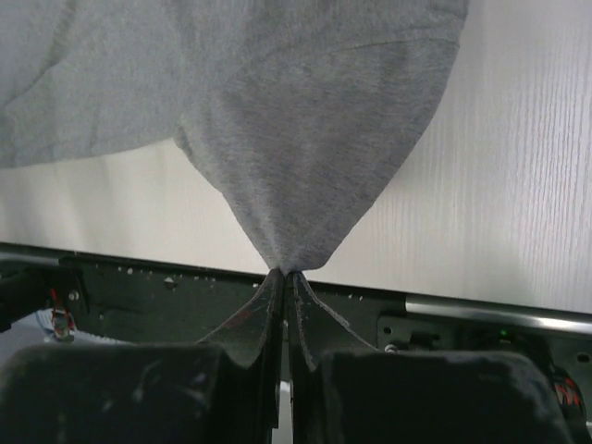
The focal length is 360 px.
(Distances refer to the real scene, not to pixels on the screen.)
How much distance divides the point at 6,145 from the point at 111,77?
9.10 inches

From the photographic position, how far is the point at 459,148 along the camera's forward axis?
0.845ft

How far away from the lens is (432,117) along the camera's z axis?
0.852 ft

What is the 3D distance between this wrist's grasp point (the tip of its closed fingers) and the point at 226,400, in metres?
0.115

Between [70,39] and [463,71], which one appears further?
[70,39]

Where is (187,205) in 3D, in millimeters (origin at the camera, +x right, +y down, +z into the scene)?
(-115, -20, 382)

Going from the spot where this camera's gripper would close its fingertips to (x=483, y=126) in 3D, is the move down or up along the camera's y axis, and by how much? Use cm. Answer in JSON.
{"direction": "up", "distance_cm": 8.8}

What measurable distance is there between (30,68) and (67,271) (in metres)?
0.260

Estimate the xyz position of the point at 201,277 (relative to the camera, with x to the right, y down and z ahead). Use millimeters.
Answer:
(-106, 59, 405)

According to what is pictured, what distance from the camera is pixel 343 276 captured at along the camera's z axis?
1.083ft

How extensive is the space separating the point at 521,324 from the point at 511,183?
11.1 centimetres

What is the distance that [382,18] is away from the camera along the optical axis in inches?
9.28

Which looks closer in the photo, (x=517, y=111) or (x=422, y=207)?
(x=517, y=111)

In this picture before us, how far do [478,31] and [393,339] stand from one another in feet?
0.805

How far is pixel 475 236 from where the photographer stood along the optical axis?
0.891 ft

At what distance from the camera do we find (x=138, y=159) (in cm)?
39.1

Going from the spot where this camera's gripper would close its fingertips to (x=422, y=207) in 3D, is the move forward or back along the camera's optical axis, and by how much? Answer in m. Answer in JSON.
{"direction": "forward", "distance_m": 0.133}

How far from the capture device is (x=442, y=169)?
0.267 m

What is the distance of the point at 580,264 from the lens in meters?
0.248

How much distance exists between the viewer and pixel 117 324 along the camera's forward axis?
0.497m

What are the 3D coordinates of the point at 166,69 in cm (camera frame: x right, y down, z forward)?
(-12.0, -14.4, 33.4)

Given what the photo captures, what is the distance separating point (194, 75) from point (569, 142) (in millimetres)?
288

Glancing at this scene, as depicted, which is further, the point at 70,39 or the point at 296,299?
the point at 70,39

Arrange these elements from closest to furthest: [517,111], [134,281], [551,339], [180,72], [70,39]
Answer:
1. [517,111]
2. [551,339]
3. [180,72]
4. [70,39]
5. [134,281]

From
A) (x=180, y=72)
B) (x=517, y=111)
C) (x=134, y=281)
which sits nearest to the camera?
(x=517, y=111)

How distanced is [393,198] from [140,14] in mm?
286

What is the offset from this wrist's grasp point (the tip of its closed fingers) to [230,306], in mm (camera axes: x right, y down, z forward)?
(-68, 69, 248)
